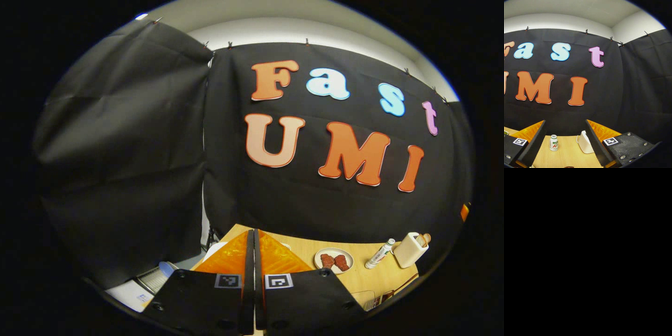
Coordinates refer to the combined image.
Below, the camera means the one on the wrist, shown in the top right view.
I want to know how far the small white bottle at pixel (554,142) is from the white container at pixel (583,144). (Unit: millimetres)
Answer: 210 millimeters.
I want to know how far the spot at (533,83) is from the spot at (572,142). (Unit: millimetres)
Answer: 712 millimeters.
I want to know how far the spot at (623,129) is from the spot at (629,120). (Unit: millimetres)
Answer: 134 millimeters.
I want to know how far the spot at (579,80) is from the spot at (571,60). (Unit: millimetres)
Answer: 241 millimeters.
